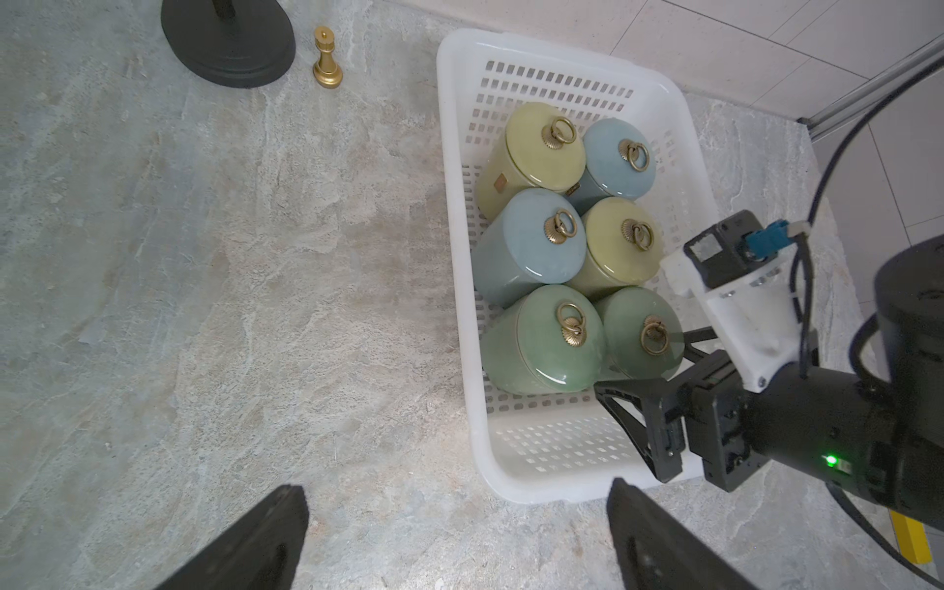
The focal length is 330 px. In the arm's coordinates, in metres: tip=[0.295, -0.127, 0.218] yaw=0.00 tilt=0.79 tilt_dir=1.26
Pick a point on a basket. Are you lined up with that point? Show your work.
Basket: pixel (463, 244)
Where the gripper would land, going straight down: (391, 435)
Error right in the image ≈ 0.034 m
Error up in the image ≈ 0.126 m
Image right, in the arm's axes = (cos(yaw), sin(yaw)) = (cos(0.00), sin(0.00)) = (1.000, 0.000)
Image up, in the arm's axes = (-sin(yaw), cos(yaw)) = (0.000, 1.000)
Move = error right × image right + error up × image up = 0.034 × (1.000, 0.000) + 0.126 × (0.000, 1.000) = (0.034, 0.126) m
Goal = tip + move = (0.295, -0.127) + (0.034, 0.126) = (0.329, -0.001) m
Length of the move = √(0.034² + 0.126²) = 0.131 m
Lined up (within 0.02 m)? 0.131 ≥ 0.02, so no
